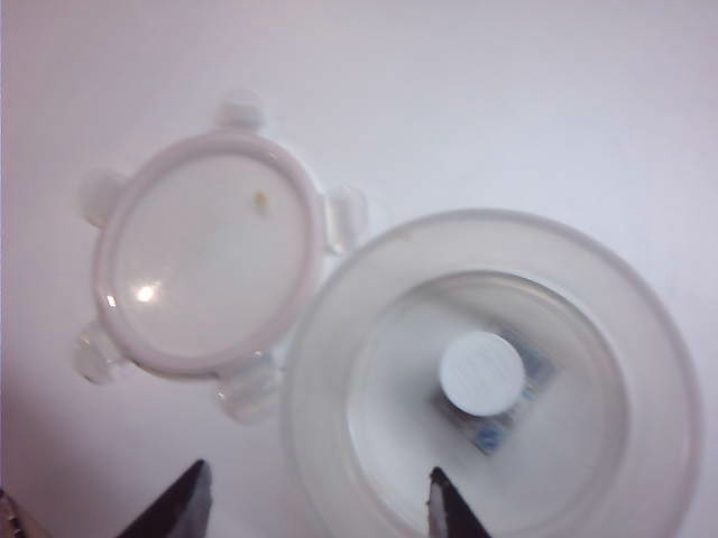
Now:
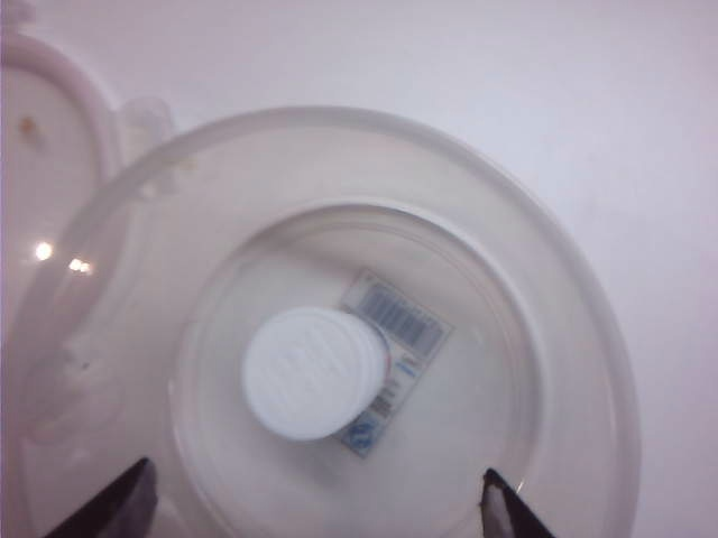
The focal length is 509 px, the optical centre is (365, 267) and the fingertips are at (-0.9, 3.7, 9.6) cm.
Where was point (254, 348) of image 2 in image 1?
[447, 354]
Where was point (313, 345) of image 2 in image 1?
[487, 356]
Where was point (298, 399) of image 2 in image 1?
[476, 390]
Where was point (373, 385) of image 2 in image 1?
[518, 392]
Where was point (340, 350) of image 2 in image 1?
[506, 359]
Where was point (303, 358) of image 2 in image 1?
[480, 364]
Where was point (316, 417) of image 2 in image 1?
[486, 402]
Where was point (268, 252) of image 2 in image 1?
[423, 299]
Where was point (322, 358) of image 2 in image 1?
[493, 365]
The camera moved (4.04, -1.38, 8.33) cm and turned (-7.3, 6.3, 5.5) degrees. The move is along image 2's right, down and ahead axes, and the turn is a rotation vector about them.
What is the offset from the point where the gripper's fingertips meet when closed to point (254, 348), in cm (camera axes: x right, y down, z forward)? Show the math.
Match in image 1: (447, 354)
Lens distortion: small
With the camera's turn undone = (447, 354) rotated by (7.3, -6.3, -5.5) degrees = (394, 282)
Disparity in x = 394 - 254 = 140 px
Pixels from centre = 394 - 365 = 29 px
Depth = (focal length × move right - pixels from centre × move ahead) / disparity = (509 × 4.04 - 29 × 8.33) / 140 = (2056.36 - 241.57) / 140 = 1814.79 / 140 = 13.0 cm
Right of the camera = (x - centre x) × depth / focal length = (254 - 365) × 13.0 / 509 = -2.8 cm
Down from the camera = (y - centre y) × depth / focal length = (348 - 267) × 13.0 / 509 = 2.1 cm
From the fingertips = (right, down, depth) - fingertips = (-2.8, 2.1, 13.0) - (-0.9, 3.7, 9.6) = (-1.9, -1.6, 3.4) cm
If I closed now, would that point be between the fingertips? no
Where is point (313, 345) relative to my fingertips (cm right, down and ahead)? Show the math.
Match in image 1: (487, 356)
Lens distortion: small
With the camera's turn undone = (487, 356) rotated by (7.3, -6.3, -5.5) degrees = (433, 280)
Disparity in x = 433 - 313 = 120 px
Pixels from centre = 433 - 365 = 68 px
Depth = (focal length × move right - pixels from centre × move ahead) / disparity = (509 × 4.04 - 68 × 8.33) / 120 = (2056.36 - 566.44) / 120 = 1489.92 / 120 = 12.4 cm
Right of the camera = (x - centre x) × depth / focal length = (313 - 365) × 12.4 / 509 = -1.3 cm
Down from the camera = (y - centre y) × depth / focal length = (345 - 267) × 12.4 / 509 = 1.9 cm
From the fingertips = (right, down, depth) - fingertips = (-1.3, 1.9, 12.4) - (-0.9, 3.7, 9.6) = (-0.4, -1.8, 2.8) cm
If I closed now, would that point be between the fingertips? no
